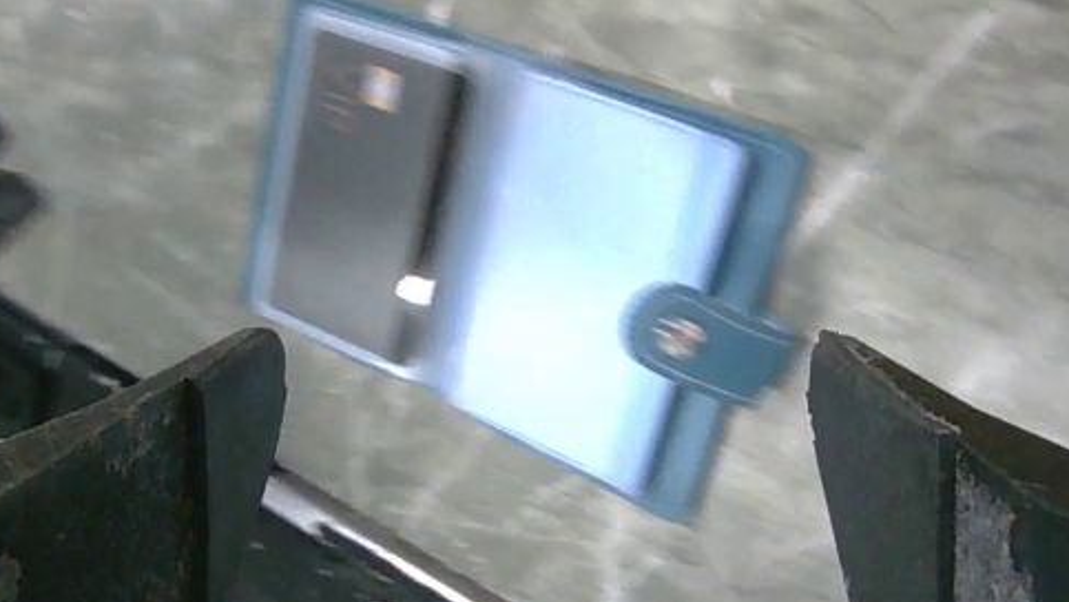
distance from camera to the card holder at 521,218: 25.3cm.
estimated width of the card holder at 521,218: 10.0cm.
